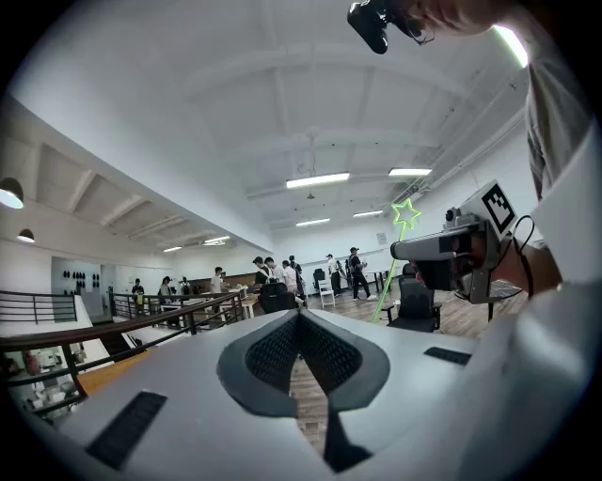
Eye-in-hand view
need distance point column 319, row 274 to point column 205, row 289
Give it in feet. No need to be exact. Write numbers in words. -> Sixteen feet.
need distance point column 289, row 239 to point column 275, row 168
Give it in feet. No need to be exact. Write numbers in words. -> Ten feet.
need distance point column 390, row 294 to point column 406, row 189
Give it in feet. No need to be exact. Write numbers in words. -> Eleven feet.
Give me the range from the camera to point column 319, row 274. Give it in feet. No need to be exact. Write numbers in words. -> Eighteen feet.
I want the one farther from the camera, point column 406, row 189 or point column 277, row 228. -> Point column 277, row 228.
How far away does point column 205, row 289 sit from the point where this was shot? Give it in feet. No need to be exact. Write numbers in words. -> Seventeen feet.
